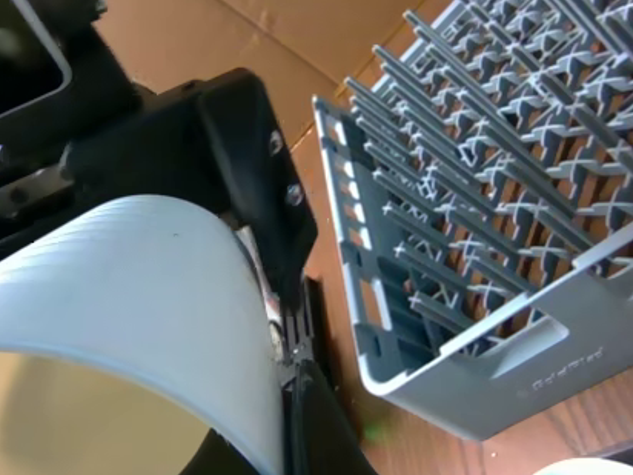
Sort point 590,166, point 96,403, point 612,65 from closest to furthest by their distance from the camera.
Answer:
point 96,403
point 590,166
point 612,65

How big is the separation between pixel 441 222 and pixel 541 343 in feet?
0.722

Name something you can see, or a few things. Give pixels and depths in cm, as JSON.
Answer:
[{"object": "grey dish rack", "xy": [579, 362], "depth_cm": 32.7}]

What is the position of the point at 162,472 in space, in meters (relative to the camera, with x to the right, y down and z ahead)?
(-0.038, 0.057, 0.119)

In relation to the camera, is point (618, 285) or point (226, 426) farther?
point (618, 285)

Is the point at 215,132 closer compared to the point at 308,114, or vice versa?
the point at 215,132

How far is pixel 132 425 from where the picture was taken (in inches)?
4.84

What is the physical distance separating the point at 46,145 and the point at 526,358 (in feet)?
0.966

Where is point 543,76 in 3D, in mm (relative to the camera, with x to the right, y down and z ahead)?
(197, -142, 449)

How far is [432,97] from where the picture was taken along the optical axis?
22.75 inches

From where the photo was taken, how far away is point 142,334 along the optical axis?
0.221 ft

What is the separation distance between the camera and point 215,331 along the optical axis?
8.1 centimetres

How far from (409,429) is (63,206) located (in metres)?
0.369

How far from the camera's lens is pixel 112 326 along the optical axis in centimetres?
6.6

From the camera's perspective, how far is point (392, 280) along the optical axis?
0.467 m

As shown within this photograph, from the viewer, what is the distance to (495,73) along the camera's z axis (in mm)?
543

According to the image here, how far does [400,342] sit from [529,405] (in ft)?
0.334

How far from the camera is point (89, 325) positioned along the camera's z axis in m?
0.065
